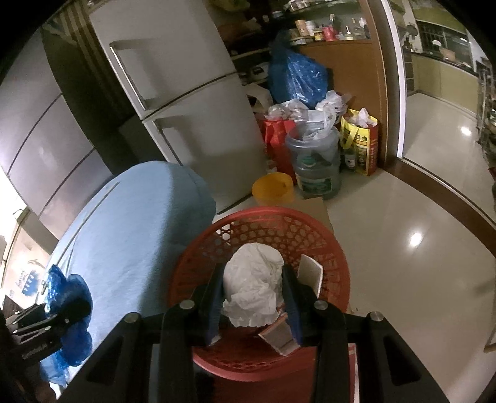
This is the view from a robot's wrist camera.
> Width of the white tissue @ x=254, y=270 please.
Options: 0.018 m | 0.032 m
0.032 m
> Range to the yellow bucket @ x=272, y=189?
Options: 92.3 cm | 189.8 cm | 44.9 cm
92.3 cm
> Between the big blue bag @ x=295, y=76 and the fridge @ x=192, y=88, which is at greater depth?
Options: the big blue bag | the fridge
the big blue bag
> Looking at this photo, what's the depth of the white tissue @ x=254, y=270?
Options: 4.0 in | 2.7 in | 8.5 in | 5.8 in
4.0 in
